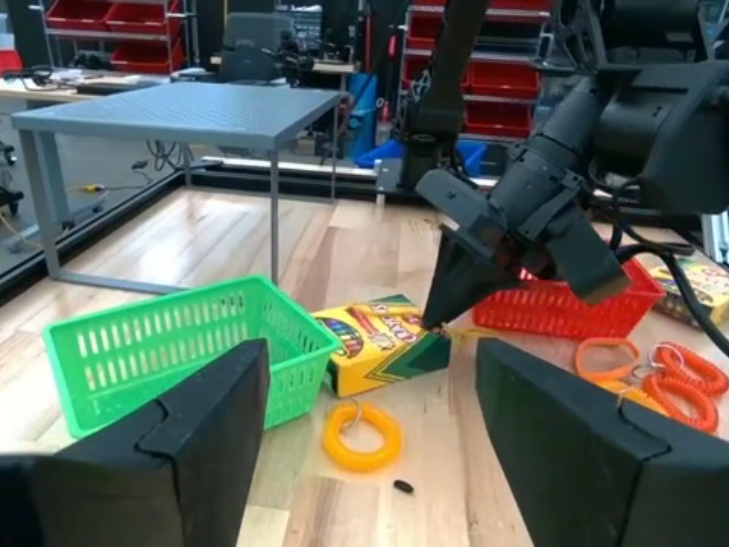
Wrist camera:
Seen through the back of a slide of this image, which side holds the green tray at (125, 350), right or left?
right

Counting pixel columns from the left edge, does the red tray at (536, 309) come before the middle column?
no

